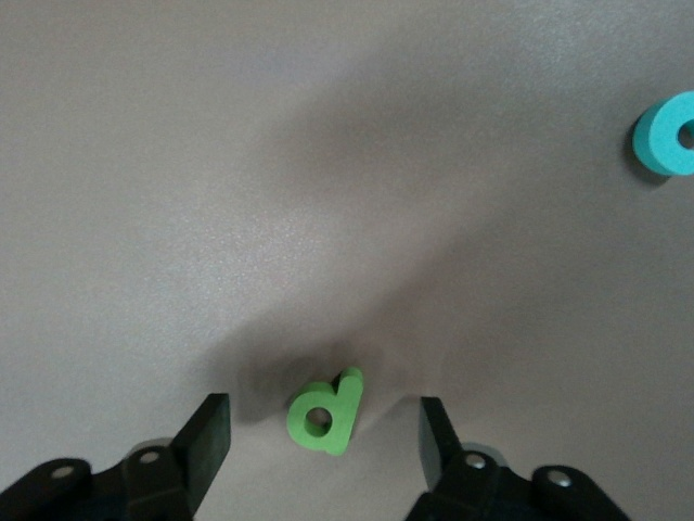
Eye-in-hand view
(1) Are the camera and the green letter at x=325, y=409 more than 9 in apart? (Y/N)
Solution: N.
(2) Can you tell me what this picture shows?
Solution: A black two-fingered gripper is over a plain grey surface with a green letter shaped like a d and a round turquoise piece with a hole in it.
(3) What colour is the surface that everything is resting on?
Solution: Grey
(4) How long would a straight line from the green letter at x=325, y=409 to point x=66, y=98 be in inches?
Solution: 5.7 in.
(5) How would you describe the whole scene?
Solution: The view looks onto a mostly empty, smooth grey surface with soft shadows across it. A green d-shaped letter lies near the bottom between two black gripper fingers, and a turquoise ring-shaped piece is partly cut off at the right edge.
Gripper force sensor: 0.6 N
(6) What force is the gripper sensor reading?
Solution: 0.6 N
